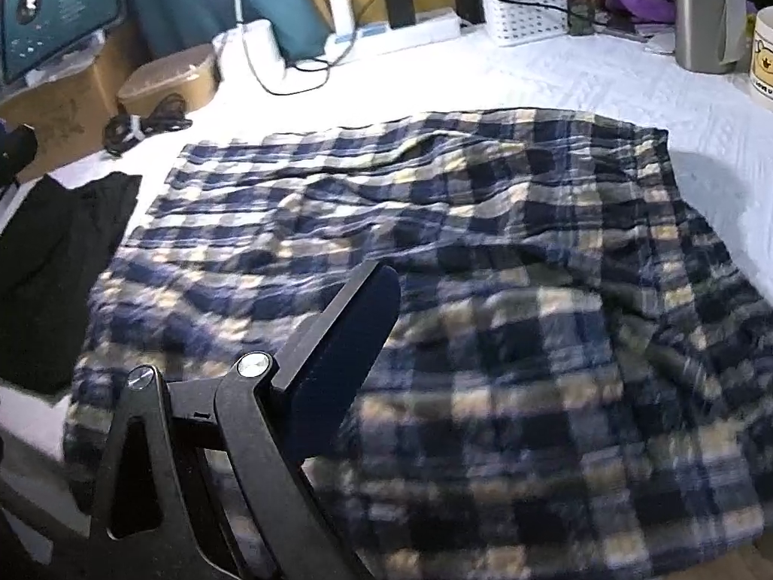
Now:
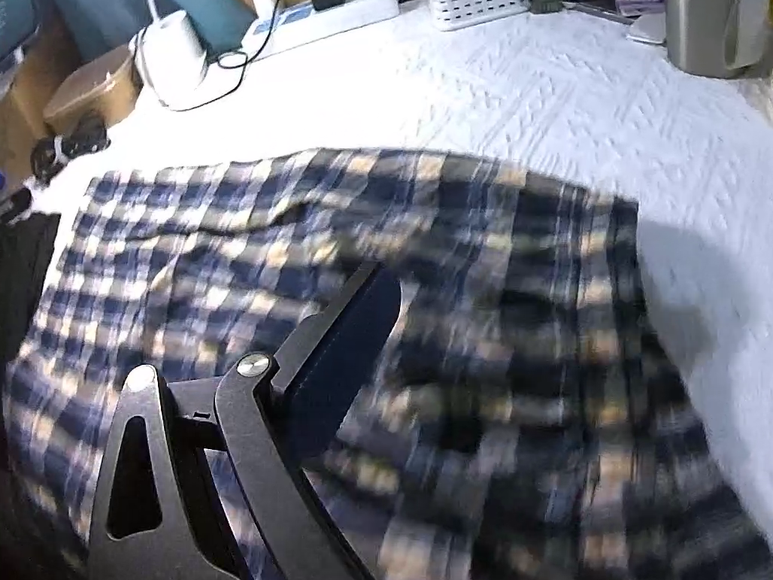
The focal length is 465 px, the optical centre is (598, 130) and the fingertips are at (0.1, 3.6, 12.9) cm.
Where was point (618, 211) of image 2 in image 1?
[656, 133]
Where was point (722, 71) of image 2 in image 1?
[717, 67]
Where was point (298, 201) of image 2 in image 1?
[423, 139]
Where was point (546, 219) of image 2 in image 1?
[612, 139]
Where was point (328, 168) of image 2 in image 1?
[444, 120]
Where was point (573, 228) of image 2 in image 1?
[630, 142]
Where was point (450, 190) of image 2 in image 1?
[542, 128]
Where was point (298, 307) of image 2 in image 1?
[432, 206]
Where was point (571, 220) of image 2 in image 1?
[627, 139]
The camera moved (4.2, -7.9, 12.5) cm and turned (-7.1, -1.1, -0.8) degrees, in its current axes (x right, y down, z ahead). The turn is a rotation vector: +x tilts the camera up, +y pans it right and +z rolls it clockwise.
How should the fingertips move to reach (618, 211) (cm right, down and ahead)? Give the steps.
Match in image 1: (656, 133)
Lens distortion: small
With the camera's turn undone = (656, 133) rotated by (7.1, 1.1, 0.8) degrees = (666, 76)
Shift in y = 76 − 211 = -135 px
Pixels from centre = 76 − 130 = -54 px
Depth = (focal length × move down − pixels from centre × move ahead) / shift = (465 × (-7.9) − (-54) × 12.5) / (-135) = (-3673.5 − (-675)) / (-135) = -2998.5 / (-135) = 22.2 cm
Right of the camera = (x − centre x) × depth / focal length = (618 − 598) × 22.2 / 465 = 1.0 cm
Down from the camera = (y − centre y) × depth / focal length = (211 − 130) × 22.2 / 465 = 3.9 cm
Offset = (right, down, depth) − fingertips = (1.0, 3.9, 22.2) − (0.1, 3.6, 12.9) = (0.9, 0.3, 9.3) cm
Between the fingers? no
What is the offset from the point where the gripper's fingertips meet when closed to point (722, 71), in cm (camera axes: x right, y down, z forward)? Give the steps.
Match in image 1: (717, 67)
Lens distortion: small
With the camera's turn undone = (717, 67) rotated by (7.1, 1.1, 0.8) degrees = (731, 8)
Shift in y = 8 − 71 = -63 px
Pixels from centre = 8 − 130 = -122 px
Depth = (focal length × move down − pixels from centre × move ahead) / shift = (465 × (-7.9) − (-122) × 12.5) / (-63) = (-3673.5 − (-1525)) / (-63) = -2148.5 / (-63) = 34.1 cm
Right of the camera ≈ 9.4 cm
Down from the camera ≈ -4.4 cm
Offset = (right, down, depth) − fingertips = (9.4, -4.4, 34.1) − (0.1, 3.6, 12.9) = (9.3, -8.0, 21.2) cm
Between the fingers? no
